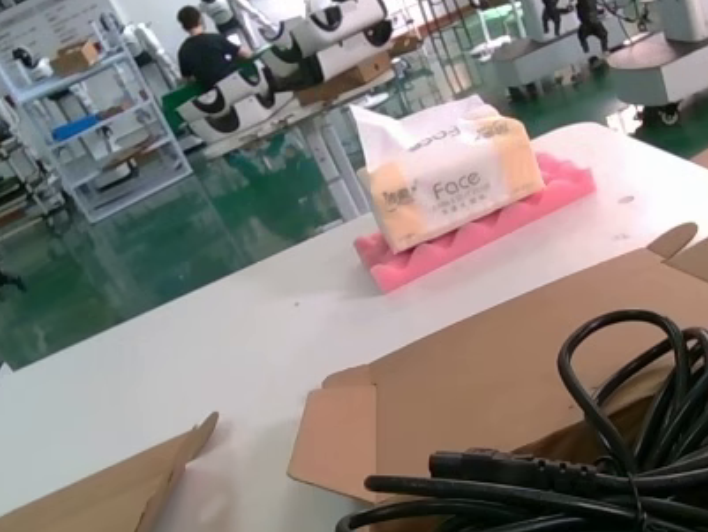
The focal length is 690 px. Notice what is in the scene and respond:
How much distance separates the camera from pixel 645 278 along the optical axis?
17.86 inches

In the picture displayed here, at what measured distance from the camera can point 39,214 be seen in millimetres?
5707

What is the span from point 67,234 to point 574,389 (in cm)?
558.1

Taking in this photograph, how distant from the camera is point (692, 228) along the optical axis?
484 mm

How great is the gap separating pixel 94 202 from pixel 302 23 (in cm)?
402.8

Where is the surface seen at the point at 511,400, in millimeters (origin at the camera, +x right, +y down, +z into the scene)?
(87, 74, 374)

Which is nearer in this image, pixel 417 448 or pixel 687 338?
pixel 687 338

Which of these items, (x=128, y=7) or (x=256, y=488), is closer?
(x=256, y=488)

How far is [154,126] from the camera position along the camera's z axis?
524.1cm

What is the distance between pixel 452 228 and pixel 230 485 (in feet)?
0.968

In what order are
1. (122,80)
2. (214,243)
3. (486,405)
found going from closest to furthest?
(486,405) < (214,243) < (122,80)

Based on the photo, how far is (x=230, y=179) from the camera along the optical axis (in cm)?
484.5

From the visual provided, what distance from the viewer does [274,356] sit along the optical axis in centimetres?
63.2

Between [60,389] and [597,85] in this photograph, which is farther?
[597,85]

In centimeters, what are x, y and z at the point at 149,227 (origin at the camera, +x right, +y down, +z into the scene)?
(-127.5, -23.5, 454.4)

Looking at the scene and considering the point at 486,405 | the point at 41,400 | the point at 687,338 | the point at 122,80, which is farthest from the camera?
the point at 122,80

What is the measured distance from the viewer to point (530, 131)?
9.247 ft

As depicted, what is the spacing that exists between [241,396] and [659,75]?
78.52 inches

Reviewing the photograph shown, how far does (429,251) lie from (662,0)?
2.076 meters

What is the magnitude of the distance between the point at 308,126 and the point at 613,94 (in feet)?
4.912

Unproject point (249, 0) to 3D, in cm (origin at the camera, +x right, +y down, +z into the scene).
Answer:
(-84.4, -218.2, 602.4)

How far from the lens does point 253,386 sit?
1.963ft

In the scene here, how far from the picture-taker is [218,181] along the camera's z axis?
4938 mm
